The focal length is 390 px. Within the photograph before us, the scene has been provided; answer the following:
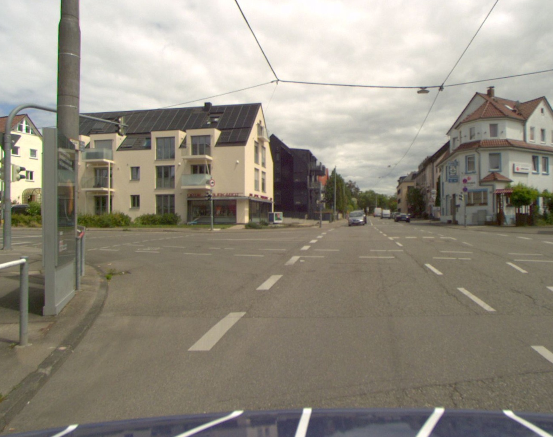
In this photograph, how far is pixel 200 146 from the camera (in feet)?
124

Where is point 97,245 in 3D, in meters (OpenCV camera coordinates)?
(-7.49, 1.13, 17.28)

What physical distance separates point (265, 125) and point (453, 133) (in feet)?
68.6

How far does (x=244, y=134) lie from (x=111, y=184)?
13647mm

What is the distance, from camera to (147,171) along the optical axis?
3888 centimetres

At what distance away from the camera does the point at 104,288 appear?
8324mm

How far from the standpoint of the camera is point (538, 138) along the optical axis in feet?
120

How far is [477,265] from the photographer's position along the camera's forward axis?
32.8 feet

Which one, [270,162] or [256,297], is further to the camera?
[270,162]

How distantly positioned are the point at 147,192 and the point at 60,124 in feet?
106

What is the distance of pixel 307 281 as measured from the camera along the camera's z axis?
28.0 feet

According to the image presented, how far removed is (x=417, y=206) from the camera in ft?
238

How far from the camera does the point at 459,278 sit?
823cm

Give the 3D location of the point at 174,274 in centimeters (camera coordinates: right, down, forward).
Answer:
(-253, 141, 1014)

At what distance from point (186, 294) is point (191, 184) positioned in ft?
96.2

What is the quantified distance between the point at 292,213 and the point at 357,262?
41.3m

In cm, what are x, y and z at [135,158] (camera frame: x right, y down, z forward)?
(-1345, -586, 3917)

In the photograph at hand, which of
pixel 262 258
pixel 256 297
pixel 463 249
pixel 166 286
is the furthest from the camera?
pixel 463 249

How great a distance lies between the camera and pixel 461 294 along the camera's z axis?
6.84m

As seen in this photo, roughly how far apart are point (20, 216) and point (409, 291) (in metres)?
39.2

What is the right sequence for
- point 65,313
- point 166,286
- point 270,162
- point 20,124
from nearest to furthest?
point 65,313
point 166,286
point 270,162
point 20,124

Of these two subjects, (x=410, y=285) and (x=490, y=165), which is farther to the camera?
(x=490, y=165)
